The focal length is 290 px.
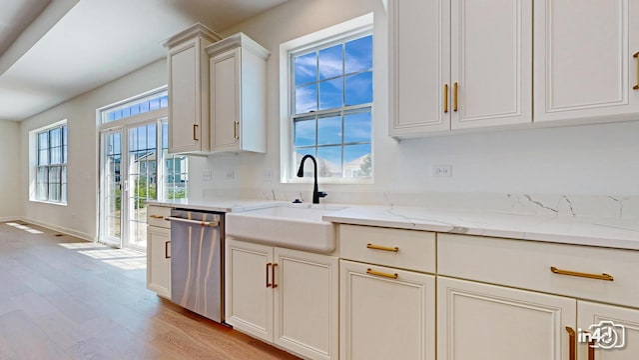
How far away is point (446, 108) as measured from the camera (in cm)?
156

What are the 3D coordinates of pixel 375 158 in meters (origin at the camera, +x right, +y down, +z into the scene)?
(0.42, -0.16, 2.16)

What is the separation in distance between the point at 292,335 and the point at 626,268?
1.53 m

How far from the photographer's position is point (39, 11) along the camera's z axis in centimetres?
318

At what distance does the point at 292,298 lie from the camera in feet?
5.60

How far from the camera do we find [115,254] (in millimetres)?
4238

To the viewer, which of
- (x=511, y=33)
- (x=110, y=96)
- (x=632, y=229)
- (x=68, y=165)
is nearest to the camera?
(x=632, y=229)

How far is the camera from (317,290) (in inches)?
63.8

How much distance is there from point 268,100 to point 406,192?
1582 millimetres

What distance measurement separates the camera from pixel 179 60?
2832 millimetres

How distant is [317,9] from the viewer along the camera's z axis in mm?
2480

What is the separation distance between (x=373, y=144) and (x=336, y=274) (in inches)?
41.4

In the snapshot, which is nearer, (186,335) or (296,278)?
(296,278)

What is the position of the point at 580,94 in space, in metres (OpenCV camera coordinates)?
(1.16, -0.38, 1.28)

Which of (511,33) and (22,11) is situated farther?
(22,11)

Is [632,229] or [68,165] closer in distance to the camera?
[632,229]

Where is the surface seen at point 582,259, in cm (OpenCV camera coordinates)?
(93, 28, 102)

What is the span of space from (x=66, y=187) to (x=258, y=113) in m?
5.82

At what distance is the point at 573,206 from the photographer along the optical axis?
5.04 ft

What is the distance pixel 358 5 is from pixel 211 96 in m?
1.51

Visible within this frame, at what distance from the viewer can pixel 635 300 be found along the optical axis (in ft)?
3.14

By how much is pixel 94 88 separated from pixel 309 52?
4.48 meters

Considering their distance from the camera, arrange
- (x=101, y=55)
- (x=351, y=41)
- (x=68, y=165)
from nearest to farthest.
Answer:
(x=351, y=41) → (x=101, y=55) → (x=68, y=165)
